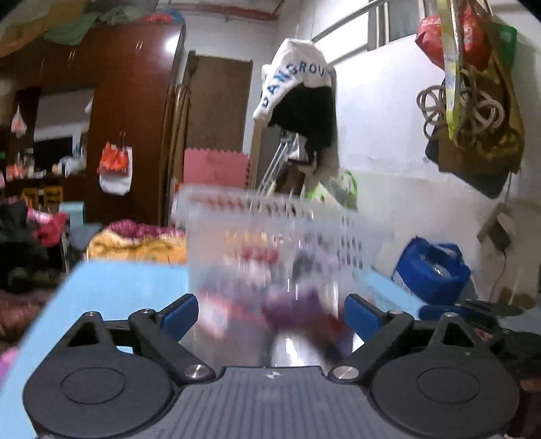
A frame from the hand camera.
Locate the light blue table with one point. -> x=118, y=287
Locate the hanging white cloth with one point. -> x=298, y=78
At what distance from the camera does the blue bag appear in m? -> 0.66 m
